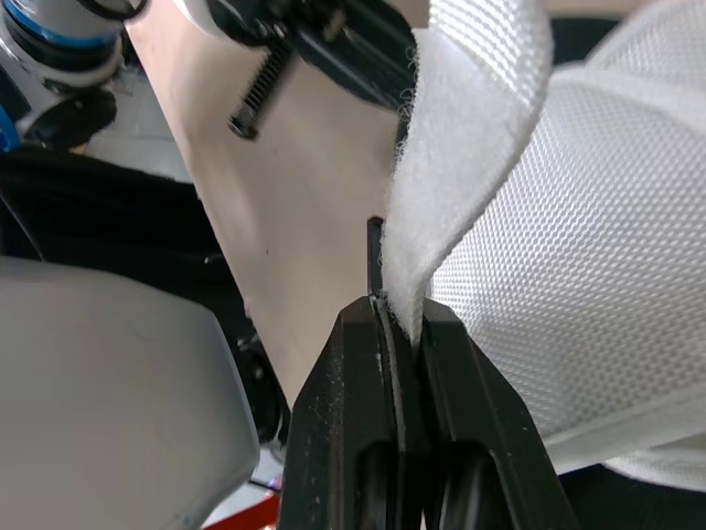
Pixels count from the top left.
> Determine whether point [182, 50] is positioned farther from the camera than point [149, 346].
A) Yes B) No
A
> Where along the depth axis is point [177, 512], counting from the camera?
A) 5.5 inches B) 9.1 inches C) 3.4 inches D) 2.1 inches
B
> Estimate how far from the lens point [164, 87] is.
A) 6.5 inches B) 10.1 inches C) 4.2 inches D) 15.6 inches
D
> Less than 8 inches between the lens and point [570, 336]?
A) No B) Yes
B
